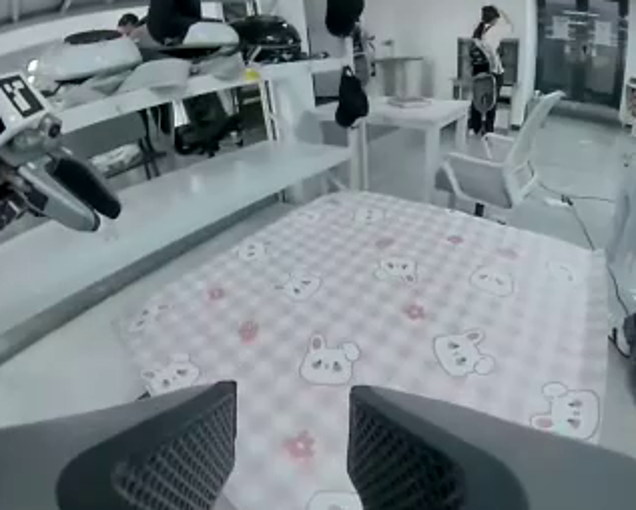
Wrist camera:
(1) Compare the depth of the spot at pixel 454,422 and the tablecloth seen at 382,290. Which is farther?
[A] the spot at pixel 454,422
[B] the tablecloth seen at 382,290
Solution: [B] the tablecloth seen at 382,290
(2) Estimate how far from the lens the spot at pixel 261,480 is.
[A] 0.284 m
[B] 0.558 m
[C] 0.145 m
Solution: [A] 0.284 m
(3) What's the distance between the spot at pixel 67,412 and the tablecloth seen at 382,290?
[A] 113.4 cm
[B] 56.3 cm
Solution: [A] 113.4 cm
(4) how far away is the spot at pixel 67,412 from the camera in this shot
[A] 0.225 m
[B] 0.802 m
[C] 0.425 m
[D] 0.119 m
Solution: [B] 0.802 m
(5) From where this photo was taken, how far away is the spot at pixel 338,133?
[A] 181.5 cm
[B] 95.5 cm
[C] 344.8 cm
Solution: [A] 181.5 cm
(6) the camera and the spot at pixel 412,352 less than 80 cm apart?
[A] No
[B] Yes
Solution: [B] Yes
